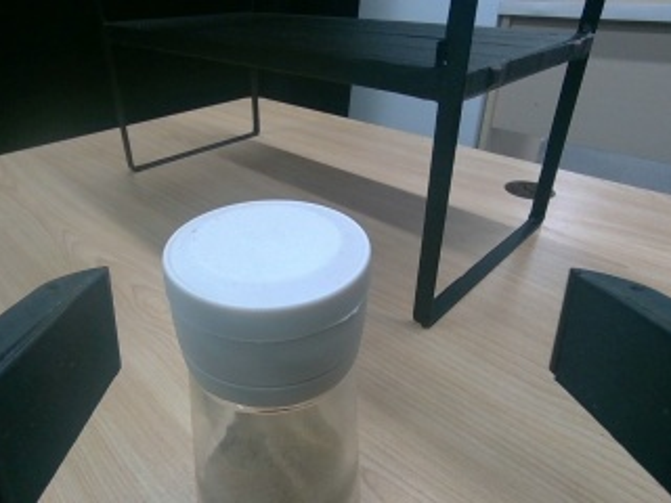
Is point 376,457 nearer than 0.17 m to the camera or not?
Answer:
Nope
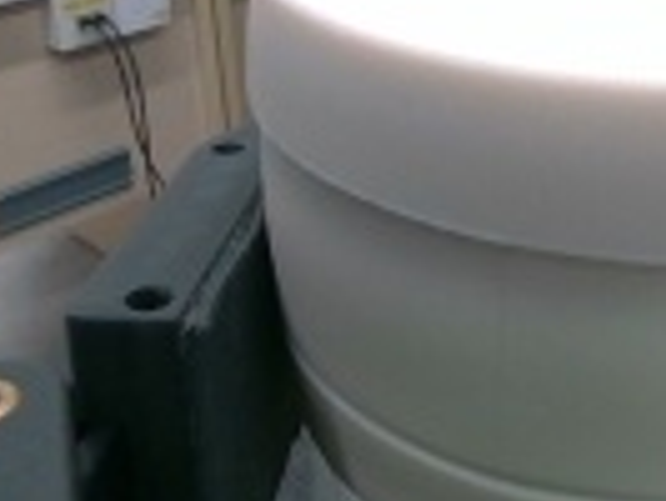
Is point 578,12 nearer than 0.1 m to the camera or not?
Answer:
Yep
